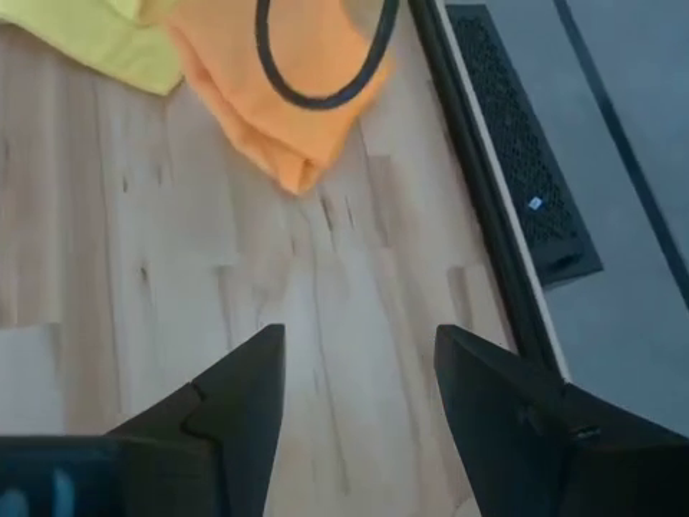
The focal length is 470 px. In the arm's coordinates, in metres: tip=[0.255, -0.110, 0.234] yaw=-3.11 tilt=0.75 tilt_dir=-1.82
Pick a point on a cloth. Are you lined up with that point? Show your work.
Cloth: at (289, 137)
Where the gripper would land if it went straight down: (244, 404)
Offset right in the picture ≈ 0.021 m
Offset up in the picture ≈ 0.209 m
Picture right, in the arm's axes = (cos(yaw), sin(yaw)) = (cos(-3.11), sin(-3.11)) = (-1.000, -0.032)
Picture up, in the arm's axes = (-sin(yaw), cos(yaw)) = (0.032, -1.000)
Move = offset right * picture right + offset up * picture up = 0.021 * (-1.000, -0.032) + 0.209 * (0.032, -1.000) = (-0.014, -0.210) m
Target = tip + move = (0.255, -0.110) + (-0.014, -0.210) = (0.241, -0.320) m
Length of the move = sqrt((-0.014)^2 + (-0.210)^2) = 0.210 m
Lined up (within 0.02 m)? 0.210 >= 0.02, so no
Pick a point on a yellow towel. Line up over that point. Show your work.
Yellow towel: at (94, 29)
Where the gripper would land if it went straight down: (244, 404)
Offset right in the picture ≈ -0.150 m
Offset up in the picture ≈ 0.309 m
Picture right, in the arm's axes = (cos(yaw), sin(yaw)) = (cos(-3.11), sin(-3.11)) = (-1.000, -0.032)
Picture up, in the arm's axes = (-sin(yaw), cos(yaw)) = (0.032, -1.000)
Move = offset right * picture right + offset up * picture up = -0.150 * (-1.000, -0.032) + 0.309 * (0.032, -1.000) = (0.160, -0.304) m
Target = tip + move = (0.255, -0.110) + (0.160, -0.304) = (0.415, -0.414) m
Length of the move = sqrt(0.160^2 + (-0.304)^2) = 0.344 m
Already lined up (within 0.02 m)? 0.344 >= 0.02, so no
